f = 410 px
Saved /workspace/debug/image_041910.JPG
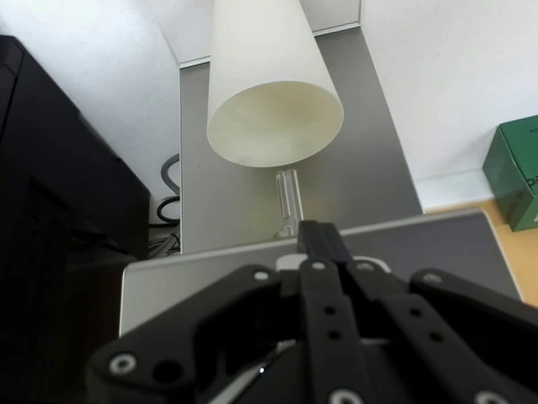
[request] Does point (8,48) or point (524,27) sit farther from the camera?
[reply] Point (524,27)
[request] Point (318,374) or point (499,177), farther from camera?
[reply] Point (499,177)
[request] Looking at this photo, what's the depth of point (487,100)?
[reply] 54 centimeters
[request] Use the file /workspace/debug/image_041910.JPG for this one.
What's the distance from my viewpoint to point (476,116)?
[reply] 57 centimeters
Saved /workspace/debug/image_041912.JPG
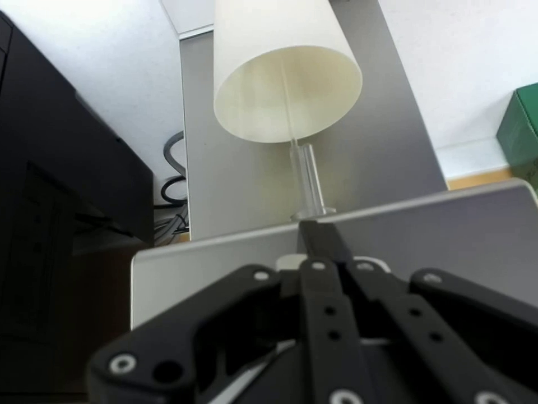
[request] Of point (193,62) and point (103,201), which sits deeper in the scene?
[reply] Point (103,201)
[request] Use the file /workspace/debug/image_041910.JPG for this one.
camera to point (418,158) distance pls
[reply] 64 centimeters
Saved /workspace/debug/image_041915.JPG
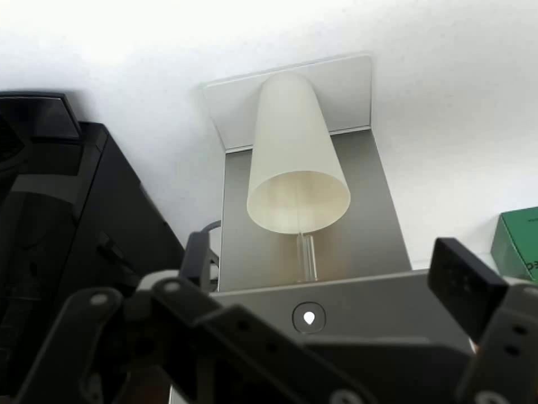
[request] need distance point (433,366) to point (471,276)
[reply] 6 centimeters
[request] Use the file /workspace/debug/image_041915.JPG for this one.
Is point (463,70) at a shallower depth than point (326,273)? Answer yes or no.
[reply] No
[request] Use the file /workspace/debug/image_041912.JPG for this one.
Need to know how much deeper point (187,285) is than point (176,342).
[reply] 10 centimeters
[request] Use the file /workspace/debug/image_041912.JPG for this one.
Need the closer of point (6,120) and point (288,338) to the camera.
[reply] Point (288,338)
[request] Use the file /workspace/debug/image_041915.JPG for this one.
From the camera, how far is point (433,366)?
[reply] 9 centimeters
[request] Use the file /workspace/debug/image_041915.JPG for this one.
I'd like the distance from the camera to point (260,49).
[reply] 43 centimeters
